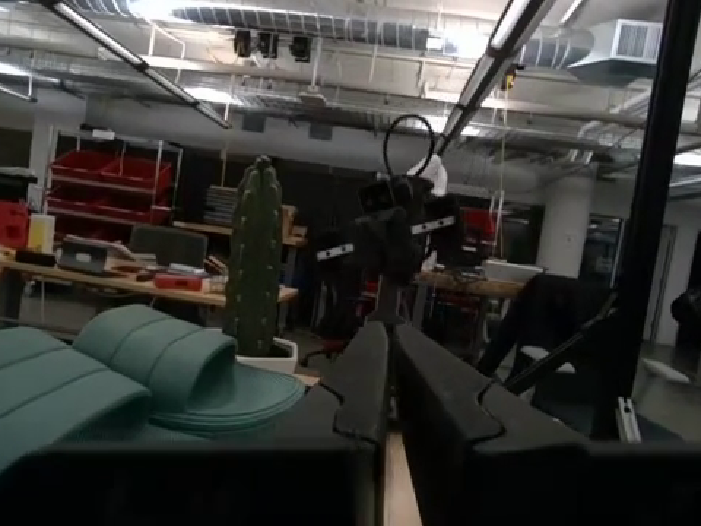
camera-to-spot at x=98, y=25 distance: 426cm
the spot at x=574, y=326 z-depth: 215cm
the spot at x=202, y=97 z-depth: 497cm
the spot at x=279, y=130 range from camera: 518cm
